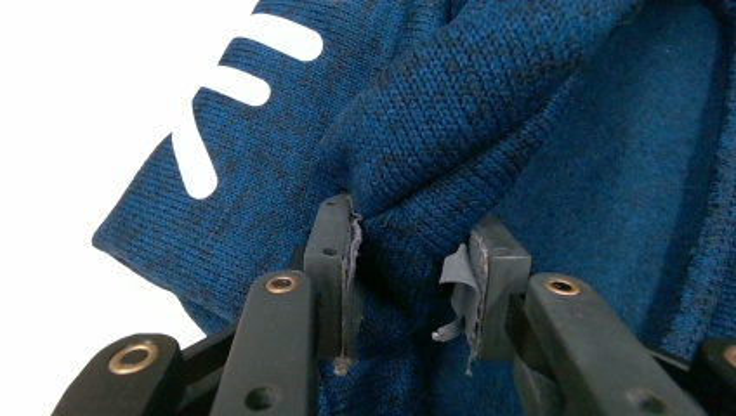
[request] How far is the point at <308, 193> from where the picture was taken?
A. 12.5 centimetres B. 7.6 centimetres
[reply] A. 12.5 centimetres
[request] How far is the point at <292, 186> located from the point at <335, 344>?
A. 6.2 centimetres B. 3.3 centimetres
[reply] A. 6.2 centimetres
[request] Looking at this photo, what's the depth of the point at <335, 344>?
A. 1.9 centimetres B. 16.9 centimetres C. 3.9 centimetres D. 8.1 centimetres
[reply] D. 8.1 centimetres
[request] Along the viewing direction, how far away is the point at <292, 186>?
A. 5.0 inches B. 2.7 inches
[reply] A. 5.0 inches
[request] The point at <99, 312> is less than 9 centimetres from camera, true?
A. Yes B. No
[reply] B. No
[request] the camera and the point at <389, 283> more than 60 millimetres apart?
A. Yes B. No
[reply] A. Yes
